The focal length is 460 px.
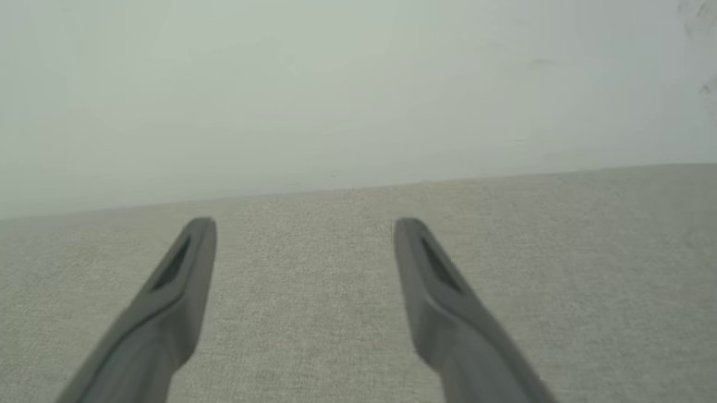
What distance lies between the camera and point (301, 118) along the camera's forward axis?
615mm

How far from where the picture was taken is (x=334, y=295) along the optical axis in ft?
1.085

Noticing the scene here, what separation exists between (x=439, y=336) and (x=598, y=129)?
607mm

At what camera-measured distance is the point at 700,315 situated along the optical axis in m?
0.293

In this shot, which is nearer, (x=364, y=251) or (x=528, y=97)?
(x=364, y=251)

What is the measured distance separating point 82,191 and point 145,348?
0.756m

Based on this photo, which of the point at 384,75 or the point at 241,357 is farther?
the point at 384,75

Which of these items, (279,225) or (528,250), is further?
(279,225)

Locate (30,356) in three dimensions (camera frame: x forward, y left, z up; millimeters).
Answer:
(306, 247, -117)

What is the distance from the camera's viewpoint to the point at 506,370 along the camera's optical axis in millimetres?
71

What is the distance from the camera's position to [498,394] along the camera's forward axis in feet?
0.224

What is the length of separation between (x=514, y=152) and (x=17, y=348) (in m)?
0.591

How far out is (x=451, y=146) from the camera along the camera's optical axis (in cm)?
62.5

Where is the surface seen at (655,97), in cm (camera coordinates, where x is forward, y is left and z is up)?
(58.3, -35.6, 12.6)

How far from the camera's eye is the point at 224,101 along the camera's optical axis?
0.607 meters

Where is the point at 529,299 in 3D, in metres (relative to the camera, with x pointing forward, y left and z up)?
(0.312, -0.112, -0.064)

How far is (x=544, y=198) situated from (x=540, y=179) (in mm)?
44

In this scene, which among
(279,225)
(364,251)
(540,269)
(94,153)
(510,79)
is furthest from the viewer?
(94,153)

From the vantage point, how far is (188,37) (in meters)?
0.565

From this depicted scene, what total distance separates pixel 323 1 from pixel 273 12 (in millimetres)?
64

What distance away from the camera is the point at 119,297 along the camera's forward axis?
1.165 ft

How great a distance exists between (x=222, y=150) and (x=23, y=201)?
1.303 feet

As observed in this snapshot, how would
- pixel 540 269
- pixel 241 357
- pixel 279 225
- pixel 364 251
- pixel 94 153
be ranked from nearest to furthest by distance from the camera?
pixel 241 357
pixel 540 269
pixel 364 251
pixel 279 225
pixel 94 153
